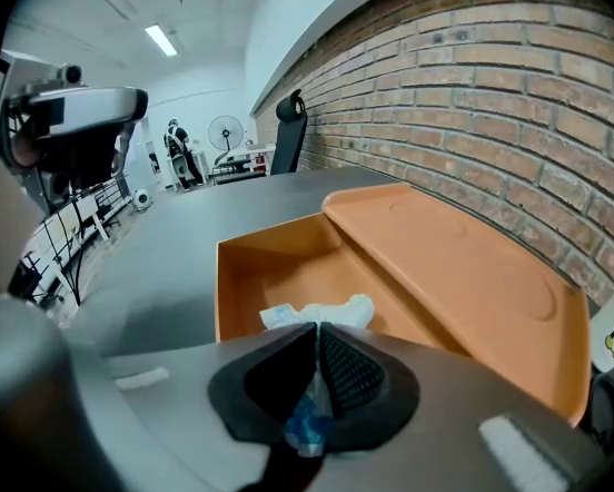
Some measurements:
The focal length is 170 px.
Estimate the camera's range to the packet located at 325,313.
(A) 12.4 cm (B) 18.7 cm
(A)

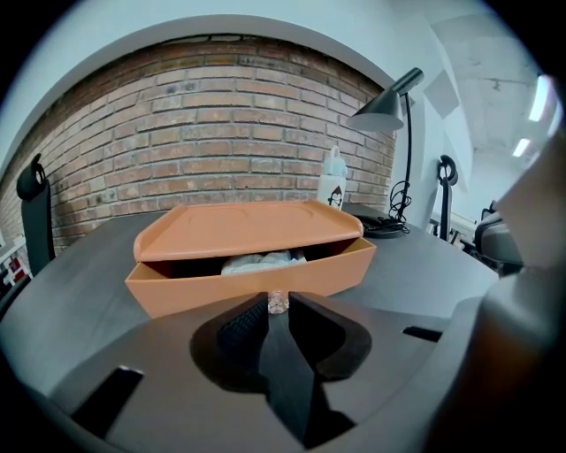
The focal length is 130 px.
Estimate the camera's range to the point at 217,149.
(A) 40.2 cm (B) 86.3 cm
(A)

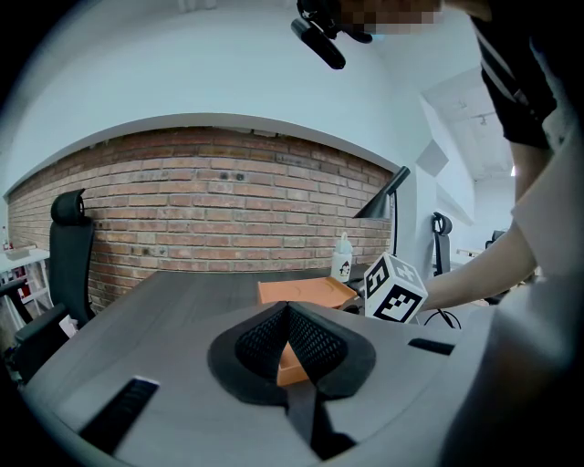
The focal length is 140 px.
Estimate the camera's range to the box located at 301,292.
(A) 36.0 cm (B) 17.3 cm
(A)

